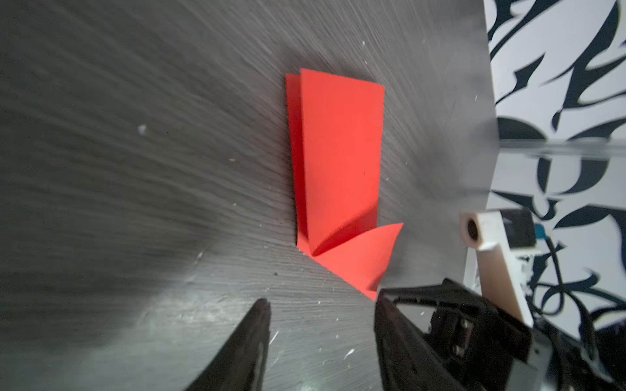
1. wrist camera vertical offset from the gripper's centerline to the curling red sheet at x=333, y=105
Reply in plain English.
The up/down offset of the curling red sheet at x=333, y=105 from the tool axis, in the gripper's own frame, is 6.8 centimeters up.
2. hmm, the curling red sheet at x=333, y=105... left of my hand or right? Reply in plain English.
The lateral correction needed for the curling red sheet at x=333, y=105 is to the right.
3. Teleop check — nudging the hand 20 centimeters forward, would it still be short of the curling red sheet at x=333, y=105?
No.
